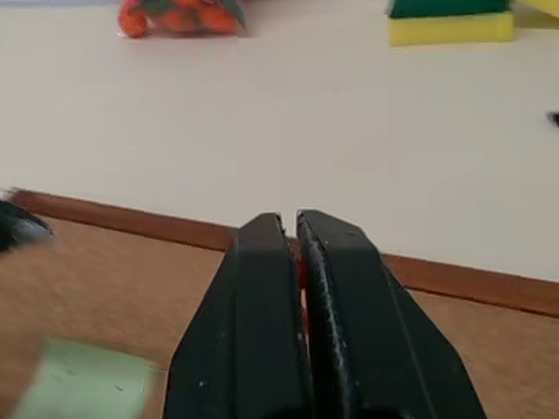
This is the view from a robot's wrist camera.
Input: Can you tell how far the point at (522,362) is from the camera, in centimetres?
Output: 22
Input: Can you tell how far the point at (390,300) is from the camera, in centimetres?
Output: 7
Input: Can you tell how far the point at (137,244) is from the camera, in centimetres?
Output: 31
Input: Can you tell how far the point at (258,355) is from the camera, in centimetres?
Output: 6
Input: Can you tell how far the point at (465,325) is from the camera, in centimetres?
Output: 24
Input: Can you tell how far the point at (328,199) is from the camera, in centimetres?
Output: 33
